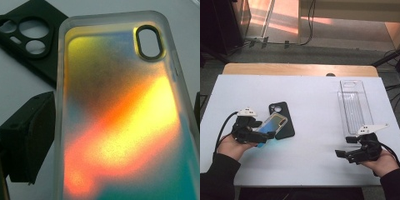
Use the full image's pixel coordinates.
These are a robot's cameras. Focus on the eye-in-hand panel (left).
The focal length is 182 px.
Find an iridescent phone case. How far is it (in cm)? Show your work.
Location: (122, 121)
Opposite edges: (56, 105), (191, 105)
Apparent span = 191 - 56 = 135 px
True span ≈ 6.8 cm
Depth = focal length · true span / apparent span = 182 · 6.8 / 135 = 9.2 cm
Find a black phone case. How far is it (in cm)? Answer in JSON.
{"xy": [27, 39], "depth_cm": 17.3}
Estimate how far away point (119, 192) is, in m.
0.078
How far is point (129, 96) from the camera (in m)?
0.092
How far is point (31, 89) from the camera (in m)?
0.165
